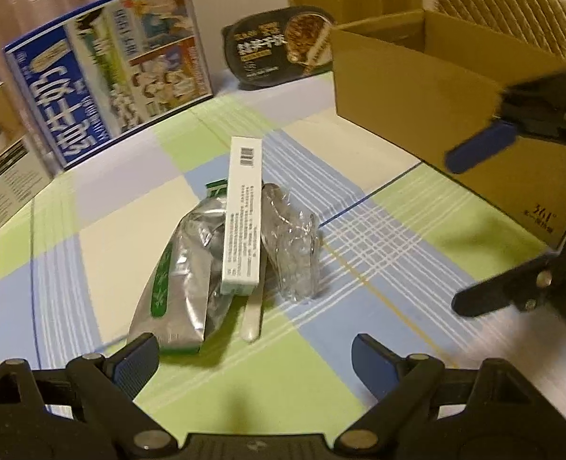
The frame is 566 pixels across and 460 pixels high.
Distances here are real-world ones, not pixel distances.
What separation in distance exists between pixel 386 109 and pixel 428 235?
168 millimetres

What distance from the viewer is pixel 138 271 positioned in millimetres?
323

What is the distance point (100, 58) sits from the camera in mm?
418

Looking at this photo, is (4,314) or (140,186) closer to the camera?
(4,314)

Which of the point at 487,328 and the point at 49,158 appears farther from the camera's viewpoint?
the point at 49,158

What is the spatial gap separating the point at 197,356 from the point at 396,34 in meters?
0.488

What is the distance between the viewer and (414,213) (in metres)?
0.337

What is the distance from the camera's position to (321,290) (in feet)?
0.946

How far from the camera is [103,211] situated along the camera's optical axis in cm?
39.5

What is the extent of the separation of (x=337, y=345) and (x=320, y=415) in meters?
0.055

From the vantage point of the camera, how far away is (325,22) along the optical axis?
54.8cm

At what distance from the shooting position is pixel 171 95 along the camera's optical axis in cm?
52.4

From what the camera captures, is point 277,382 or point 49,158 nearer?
point 277,382

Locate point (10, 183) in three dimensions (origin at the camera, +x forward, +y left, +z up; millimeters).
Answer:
(401, 391, 76)

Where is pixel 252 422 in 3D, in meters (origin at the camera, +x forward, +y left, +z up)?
(0.215, 0.019, -0.130)

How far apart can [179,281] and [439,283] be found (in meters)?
0.211

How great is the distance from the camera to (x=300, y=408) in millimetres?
219

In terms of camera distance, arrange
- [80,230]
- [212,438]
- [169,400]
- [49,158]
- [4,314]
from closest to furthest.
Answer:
[212,438]
[169,400]
[4,314]
[80,230]
[49,158]

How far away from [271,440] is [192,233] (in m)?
0.240

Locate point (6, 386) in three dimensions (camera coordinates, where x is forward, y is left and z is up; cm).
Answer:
(6.6, 7.3, -4.1)

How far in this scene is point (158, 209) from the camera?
1.259 feet

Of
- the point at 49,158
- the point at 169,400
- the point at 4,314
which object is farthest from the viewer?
the point at 49,158

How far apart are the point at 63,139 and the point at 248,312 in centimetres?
40.5
